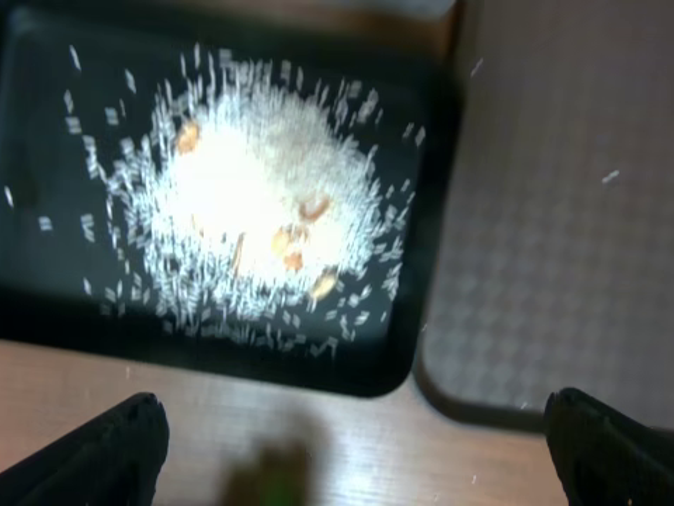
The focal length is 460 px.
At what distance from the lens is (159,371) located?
282mm

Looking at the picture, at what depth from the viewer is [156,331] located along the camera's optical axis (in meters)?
0.275

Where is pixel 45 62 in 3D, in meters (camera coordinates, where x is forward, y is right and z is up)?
(0.264, -0.166, 0.109)

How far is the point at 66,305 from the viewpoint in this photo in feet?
0.898

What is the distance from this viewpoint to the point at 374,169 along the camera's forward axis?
0.275 metres

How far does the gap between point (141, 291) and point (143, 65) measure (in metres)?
0.131

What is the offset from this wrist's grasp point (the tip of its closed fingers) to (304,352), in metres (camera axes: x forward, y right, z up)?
(0.185, -0.022, -0.026)

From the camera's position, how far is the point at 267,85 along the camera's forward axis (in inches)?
10.58

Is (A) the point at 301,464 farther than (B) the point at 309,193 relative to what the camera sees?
Yes

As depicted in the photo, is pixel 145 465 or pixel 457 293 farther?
pixel 457 293

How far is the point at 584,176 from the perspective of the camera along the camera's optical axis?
280 mm

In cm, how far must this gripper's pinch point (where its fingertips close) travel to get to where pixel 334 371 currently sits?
18.1

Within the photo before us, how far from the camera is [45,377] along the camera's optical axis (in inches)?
11.01

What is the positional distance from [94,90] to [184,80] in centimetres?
5.1

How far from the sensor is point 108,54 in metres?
0.265

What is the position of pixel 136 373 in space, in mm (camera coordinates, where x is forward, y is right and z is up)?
(282, -122, -73)

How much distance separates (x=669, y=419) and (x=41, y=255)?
1.341 ft

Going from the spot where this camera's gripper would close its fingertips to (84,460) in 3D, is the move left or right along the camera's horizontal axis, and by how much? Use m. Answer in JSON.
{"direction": "left", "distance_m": 0.040}

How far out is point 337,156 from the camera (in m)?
0.271

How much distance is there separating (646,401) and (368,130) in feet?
0.829

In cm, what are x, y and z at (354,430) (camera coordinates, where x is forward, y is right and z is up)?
(28.7, 1.1, -11.2)

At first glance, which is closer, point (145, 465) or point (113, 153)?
point (145, 465)

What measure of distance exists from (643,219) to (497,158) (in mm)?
104

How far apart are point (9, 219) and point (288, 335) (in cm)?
17.6

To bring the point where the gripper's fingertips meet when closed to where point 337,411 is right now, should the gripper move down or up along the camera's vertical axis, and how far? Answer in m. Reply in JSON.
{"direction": "down", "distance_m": 0.065}
